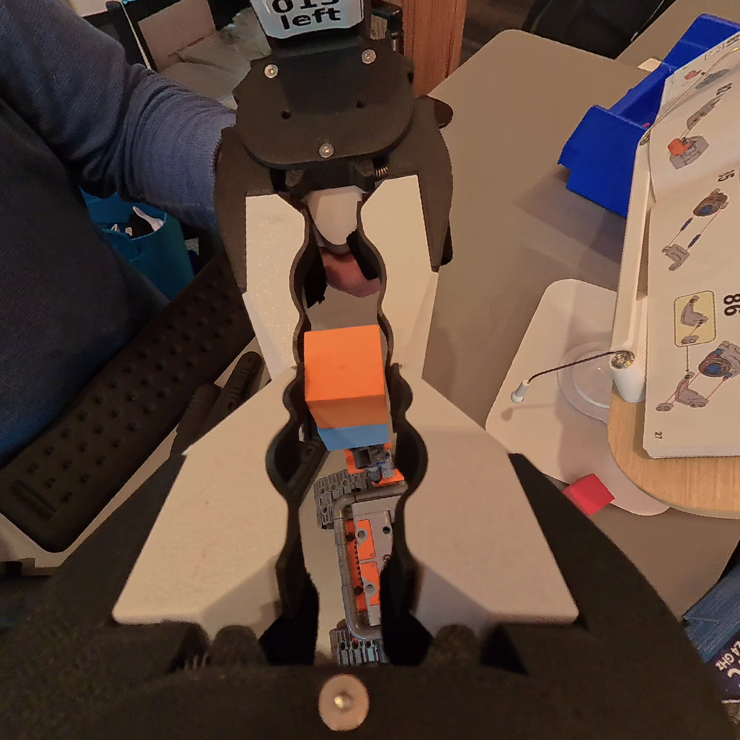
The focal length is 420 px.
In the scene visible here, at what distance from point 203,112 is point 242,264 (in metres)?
0.263

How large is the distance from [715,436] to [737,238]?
11.4 centimetres

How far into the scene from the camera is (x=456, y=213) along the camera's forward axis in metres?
0.556

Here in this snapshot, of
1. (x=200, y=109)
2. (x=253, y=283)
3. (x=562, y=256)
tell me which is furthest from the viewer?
(x=562, y=256)

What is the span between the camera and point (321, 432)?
156 millimetres

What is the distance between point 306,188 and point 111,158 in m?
0.315

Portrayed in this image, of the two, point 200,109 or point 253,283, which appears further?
point 200,109

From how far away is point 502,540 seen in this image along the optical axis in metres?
0.073

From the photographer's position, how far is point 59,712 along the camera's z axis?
46 mm

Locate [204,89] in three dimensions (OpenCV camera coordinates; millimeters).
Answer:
(-847, -1398, 2260)

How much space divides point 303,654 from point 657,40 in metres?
1.690

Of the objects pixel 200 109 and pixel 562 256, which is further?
pixel 562 256

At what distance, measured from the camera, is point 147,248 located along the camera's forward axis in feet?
2.861

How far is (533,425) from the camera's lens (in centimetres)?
41.0

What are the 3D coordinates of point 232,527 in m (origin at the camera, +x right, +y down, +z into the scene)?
(-0.025, 0.029, 0.072)

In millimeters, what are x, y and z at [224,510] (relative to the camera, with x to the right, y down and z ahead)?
(-27, 27, 76)

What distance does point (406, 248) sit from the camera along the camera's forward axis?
174mm

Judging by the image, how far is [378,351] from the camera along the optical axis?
143 mm

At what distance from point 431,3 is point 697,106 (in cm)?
64.2

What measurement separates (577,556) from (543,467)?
34.7 cm

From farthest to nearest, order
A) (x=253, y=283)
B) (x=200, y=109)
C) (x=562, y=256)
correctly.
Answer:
1. (x=562, y=256)
2. (x=200, y=109)
3. (x=253, y=283)

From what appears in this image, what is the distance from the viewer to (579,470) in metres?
0.386
